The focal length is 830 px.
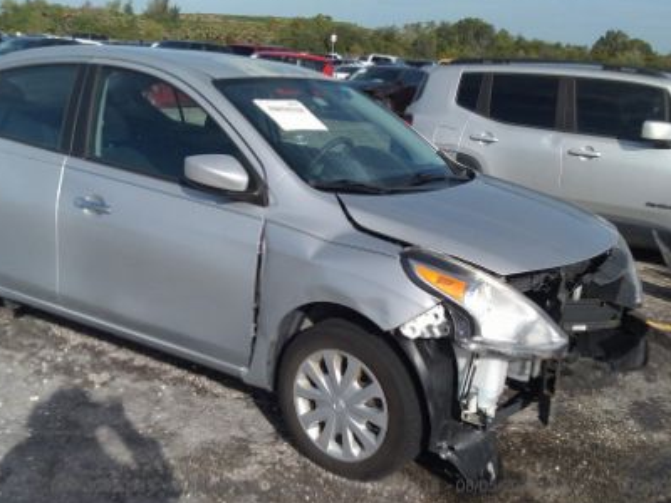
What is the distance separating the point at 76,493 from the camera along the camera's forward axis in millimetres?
3338

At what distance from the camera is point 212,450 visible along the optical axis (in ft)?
12.2

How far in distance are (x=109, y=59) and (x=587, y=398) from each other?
3.11 m

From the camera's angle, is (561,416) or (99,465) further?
(561,416)

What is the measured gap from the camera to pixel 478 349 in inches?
125

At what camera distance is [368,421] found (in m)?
3.38

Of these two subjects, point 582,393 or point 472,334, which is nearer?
point 472,334

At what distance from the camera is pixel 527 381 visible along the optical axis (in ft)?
11.6

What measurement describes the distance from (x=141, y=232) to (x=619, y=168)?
15.2 ft

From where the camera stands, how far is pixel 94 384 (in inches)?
170

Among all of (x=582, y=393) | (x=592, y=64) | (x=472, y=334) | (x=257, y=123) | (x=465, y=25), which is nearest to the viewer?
(x=472, y=334)

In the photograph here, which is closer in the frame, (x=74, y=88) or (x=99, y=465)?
(x=99, y=465)

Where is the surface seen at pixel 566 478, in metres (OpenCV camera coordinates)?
(1.02, 1.01, 3.67)

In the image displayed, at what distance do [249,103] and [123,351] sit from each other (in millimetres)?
1713

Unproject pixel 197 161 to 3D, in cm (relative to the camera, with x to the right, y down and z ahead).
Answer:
(-60, -39, 359)

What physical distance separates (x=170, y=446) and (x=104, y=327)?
82cm

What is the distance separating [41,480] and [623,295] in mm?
2799

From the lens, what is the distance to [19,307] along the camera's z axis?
208 inches

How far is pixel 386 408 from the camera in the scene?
330 cm

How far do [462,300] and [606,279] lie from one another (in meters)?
1.10

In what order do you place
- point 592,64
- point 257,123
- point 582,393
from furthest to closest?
point 592,64
point 582,393
point 257,123

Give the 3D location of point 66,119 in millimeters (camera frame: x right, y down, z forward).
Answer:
(-1392, -680, 4309)

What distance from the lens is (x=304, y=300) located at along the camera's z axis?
3.46 m
